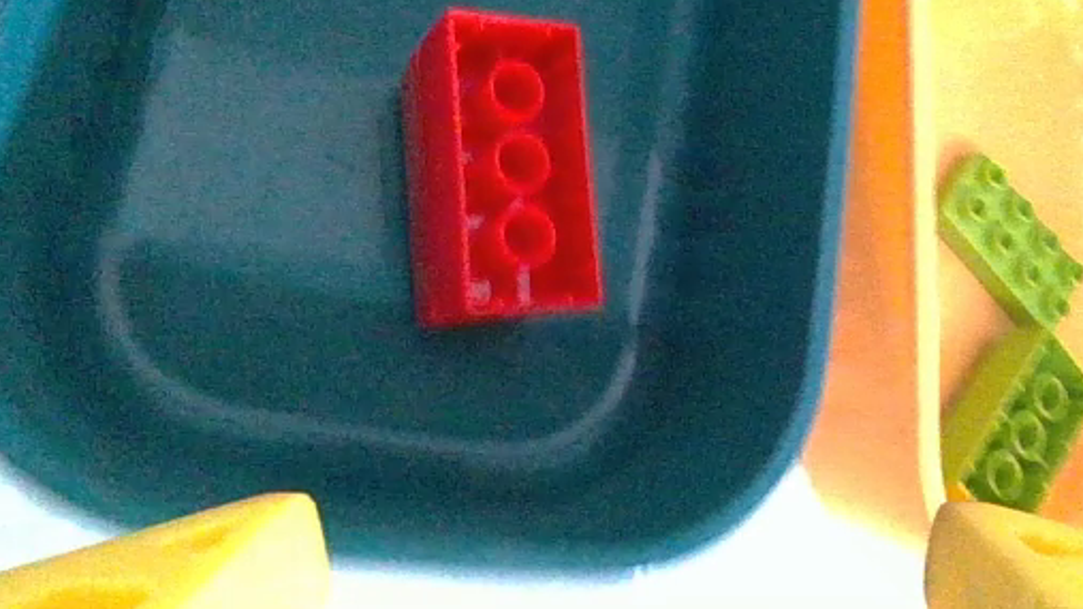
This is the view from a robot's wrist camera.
Input: If you measured the red studded plastic brick near x=492, y=95 with a tape, what would you get along its longest side?
[a] 98 millimetres [b] 65 millimetres
Output: [b] 65 millimetres
